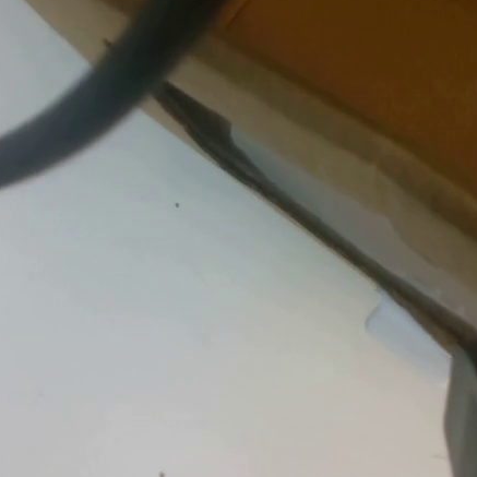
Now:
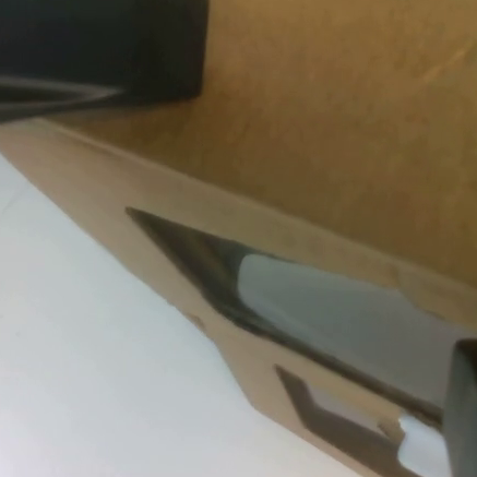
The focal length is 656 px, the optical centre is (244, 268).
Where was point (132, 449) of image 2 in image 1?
[180, 157]
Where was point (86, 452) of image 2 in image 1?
[131, 155]
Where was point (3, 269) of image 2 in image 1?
out of view
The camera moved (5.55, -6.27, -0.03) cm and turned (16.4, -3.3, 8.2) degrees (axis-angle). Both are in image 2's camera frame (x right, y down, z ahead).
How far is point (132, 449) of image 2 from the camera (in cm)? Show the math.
In image 1: (180, 157)
Lens distortion: small
Corrected for the turn = (180, 157) rotated by (-16.4, 3.3, -8.2) degrees = (217, 353)
Shift in y = 353 - 449 = -96 px
Pixels from centre = 353 - 268 = 85 px
Depth = (focal length × move down - pixels from centre × move ahead) / shift = (656 × (-6.27) - 85 × (-0.03)) / (-96) = (-4113.12 - (-2.55)) / (-96) = -4110.57 / (-96) = 42.8 cm
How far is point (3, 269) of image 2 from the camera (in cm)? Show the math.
In image 1: out of view, so can't triangulate
Depth by eye ≈ 57.1 cm
